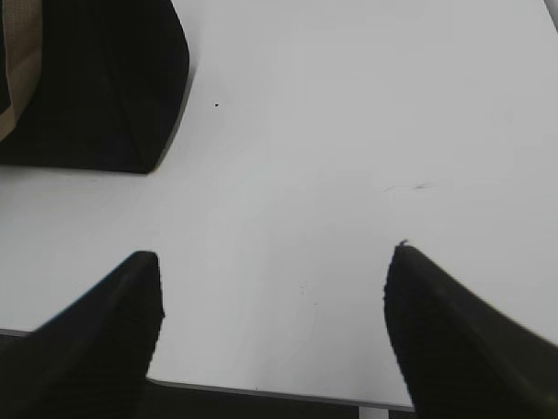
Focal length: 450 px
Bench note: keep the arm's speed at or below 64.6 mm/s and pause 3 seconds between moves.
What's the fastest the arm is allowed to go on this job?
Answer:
64.6 mm/s
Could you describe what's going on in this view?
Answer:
A mostly empty white tabletop fills the view, with a few small marks on its surface. A black item with a tan strip is partly visible in the upper left corner. Two dark gripper fingers reach in from the bottom edge.
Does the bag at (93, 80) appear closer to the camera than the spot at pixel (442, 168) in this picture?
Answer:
yes
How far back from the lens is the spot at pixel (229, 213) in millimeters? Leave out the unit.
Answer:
387
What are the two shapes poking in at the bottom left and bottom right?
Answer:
They are the two fingers of the gripper.
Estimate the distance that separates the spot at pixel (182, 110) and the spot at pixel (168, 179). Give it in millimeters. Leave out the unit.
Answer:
84
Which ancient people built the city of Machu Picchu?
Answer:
The Inca built Machu Picchu.
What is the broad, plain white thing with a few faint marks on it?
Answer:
It is a white tabletop or similar flat surface.
